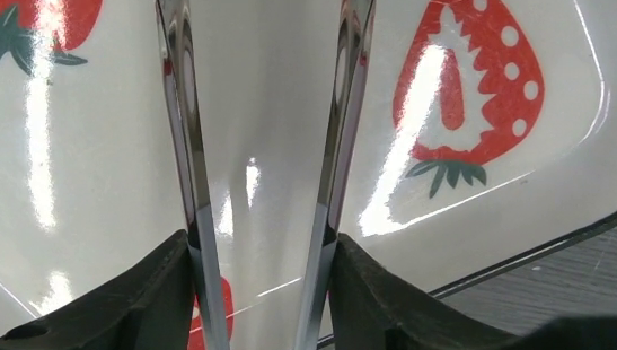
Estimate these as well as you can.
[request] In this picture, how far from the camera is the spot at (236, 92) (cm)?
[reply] 15.3 centimeters or so.
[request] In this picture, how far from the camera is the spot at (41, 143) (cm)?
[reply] 15.8 centimeters or so.
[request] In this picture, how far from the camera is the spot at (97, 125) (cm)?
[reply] 15.6 centimeters or so.
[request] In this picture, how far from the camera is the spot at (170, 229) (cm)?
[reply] 17.5 centimeters or so.
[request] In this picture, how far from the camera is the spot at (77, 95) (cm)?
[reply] 15.1 centimeters or so.
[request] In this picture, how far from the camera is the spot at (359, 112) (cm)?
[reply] 15.3 centimeters or so.
